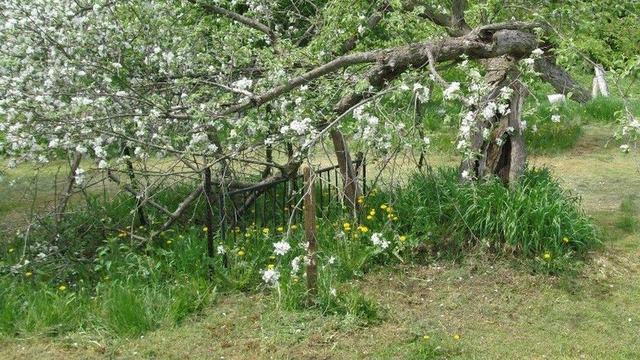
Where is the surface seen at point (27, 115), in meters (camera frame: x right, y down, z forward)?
(-2.12, -0.47, 4.98)

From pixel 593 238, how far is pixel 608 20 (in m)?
3.94

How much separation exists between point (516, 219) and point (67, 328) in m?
3.37

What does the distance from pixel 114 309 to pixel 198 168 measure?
160cm

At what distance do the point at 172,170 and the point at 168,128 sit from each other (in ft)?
1.07

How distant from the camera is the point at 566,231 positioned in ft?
18.0

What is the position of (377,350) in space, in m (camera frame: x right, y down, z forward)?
(0.35, 1.04, 4.18)

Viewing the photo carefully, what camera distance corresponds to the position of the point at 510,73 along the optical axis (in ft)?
19.7

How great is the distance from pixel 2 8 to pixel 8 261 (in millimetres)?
2044

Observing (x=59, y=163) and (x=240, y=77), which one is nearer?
(x=240, y=77)

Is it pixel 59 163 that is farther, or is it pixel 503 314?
pixel 59 163

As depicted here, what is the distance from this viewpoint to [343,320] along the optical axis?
4465mm

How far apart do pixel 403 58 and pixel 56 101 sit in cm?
269

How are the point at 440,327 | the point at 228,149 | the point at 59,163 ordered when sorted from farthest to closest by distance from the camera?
the point at 59,163, the point at 228,149, the point at 440,327

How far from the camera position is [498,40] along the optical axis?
18.4 feet

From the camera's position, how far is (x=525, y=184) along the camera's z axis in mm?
6008

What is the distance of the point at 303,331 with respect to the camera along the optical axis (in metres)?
4.38

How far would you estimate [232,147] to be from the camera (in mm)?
5289

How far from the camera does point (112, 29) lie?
5715mm

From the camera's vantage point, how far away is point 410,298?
16.2 ft

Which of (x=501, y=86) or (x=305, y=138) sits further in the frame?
(x=501, y=86)

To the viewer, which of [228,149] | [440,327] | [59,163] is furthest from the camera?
[59,163]

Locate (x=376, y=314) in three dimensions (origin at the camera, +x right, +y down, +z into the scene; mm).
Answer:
(380, 900, 4602)
